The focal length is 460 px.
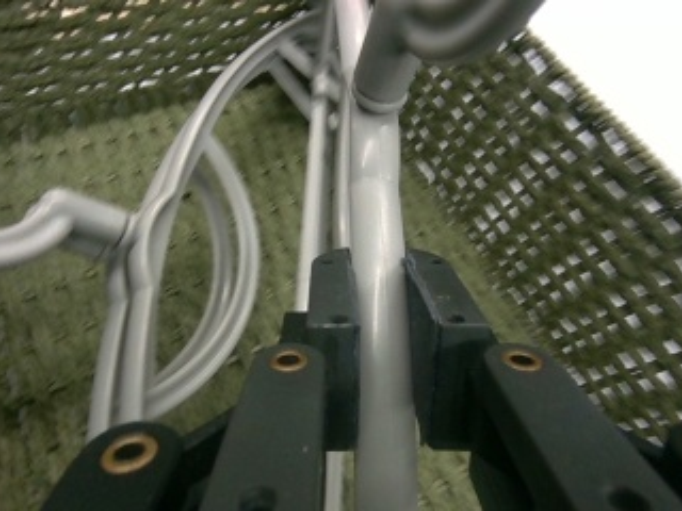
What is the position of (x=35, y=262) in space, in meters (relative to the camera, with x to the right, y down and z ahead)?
(-0.150, 0.004, 0.225)

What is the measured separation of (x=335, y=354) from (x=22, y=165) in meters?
0.251

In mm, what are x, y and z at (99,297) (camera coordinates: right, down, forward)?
(-118, 20, 223)

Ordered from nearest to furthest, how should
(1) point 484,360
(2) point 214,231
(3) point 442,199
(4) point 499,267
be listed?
1. (1) point 484,360
2. (2) point 214,231
3. (4) point 499,267
4. (3) point 442,199

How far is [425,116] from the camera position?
27.8cm

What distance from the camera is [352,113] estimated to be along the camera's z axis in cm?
13.5

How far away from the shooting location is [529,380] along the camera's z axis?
0.066 metres

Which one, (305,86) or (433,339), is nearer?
(433,339)

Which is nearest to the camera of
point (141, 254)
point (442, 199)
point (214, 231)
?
point (141, 254)

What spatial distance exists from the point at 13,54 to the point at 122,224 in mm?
151

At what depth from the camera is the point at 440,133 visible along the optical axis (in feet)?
0.892

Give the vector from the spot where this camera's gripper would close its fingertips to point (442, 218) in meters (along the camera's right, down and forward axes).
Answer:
(0.054, -0.031, 0.175)

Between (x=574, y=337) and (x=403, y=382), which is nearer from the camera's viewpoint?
(x=403, y=382)

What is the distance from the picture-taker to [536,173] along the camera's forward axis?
0.224m

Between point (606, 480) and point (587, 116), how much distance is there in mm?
180

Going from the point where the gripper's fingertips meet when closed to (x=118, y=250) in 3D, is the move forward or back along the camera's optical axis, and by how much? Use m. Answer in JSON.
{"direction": "forward", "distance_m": 0.043}

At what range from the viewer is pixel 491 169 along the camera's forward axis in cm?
24.8

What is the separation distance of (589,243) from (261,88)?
0.220 meters

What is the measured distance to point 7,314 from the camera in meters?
0.211

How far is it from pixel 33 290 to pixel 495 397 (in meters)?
0.227

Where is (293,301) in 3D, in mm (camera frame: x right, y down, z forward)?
(-25, 24, 244)

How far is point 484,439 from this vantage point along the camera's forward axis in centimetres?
7.3

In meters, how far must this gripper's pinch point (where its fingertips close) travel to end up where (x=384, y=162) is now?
0.036

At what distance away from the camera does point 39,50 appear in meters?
0.236

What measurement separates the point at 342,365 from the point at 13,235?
0.370 ft

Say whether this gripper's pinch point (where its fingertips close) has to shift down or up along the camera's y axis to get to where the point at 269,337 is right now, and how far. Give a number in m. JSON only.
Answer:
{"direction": "down", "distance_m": 0.034}
